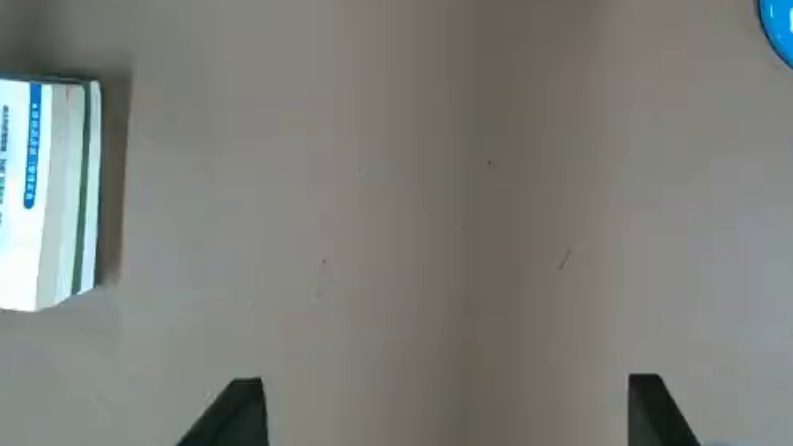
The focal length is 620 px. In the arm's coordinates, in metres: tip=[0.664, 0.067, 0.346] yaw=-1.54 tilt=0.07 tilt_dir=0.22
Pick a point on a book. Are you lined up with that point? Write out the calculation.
Book: pixel (35, 125)
Where the gripper would land: (483, 212)
Offset right in the picture: about -0.322 m
Offset up in the picture: about 0.072 m
Picture right, in the arm's axes = (cos(yaw), sin(yaw)) = (cos(-1.54), sin(-1.54)) = (0.031, -1.000)
Picture up, in the arm's axes = (-sin(yaw), cos(yaw)) = (1.000, 0.031)
Move = offset right * picture right + offset up * picture up = -0.322 * (0.031, -1.000) + 0.072 * (1.000, 0.031) = (0.062, 0.324) m
Target = tip + move = (0.664, 0.067) + (0.062, 0.324) = (0.726, 0.391) m
Length of the move = sqrt(0.062^2 + 0.324^2) = 0.330 m
Lined up (within 0.02 m)? 0.330 >= 0.02, so no
